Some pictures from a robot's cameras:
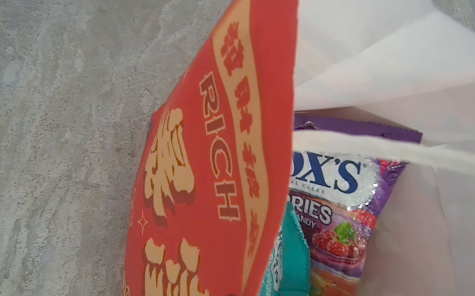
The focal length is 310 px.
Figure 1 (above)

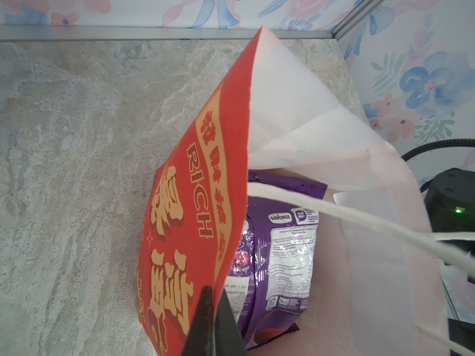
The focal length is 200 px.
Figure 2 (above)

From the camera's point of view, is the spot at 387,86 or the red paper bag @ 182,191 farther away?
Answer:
The spot at 387,86
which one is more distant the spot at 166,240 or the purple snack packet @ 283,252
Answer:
The purple snack packet @ 283,252
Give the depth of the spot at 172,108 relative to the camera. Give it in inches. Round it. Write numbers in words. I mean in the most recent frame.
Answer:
Fourteen inches
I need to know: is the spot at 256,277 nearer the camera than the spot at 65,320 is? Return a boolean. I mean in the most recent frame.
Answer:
True
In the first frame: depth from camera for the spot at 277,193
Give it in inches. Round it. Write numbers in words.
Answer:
Three inches
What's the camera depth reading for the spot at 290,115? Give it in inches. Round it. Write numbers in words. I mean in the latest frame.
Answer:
Four inches
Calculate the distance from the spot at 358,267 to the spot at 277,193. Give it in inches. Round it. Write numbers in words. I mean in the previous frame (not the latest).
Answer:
Six inches
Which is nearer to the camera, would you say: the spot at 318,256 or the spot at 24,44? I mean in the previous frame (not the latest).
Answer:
The spot at 318,256
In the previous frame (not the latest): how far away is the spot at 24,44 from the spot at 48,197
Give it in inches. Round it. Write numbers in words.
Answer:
Five inches
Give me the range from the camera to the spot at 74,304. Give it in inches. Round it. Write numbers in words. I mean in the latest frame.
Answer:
Nine inches
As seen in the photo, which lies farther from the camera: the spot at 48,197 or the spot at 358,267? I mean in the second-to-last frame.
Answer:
The spot at 48,197
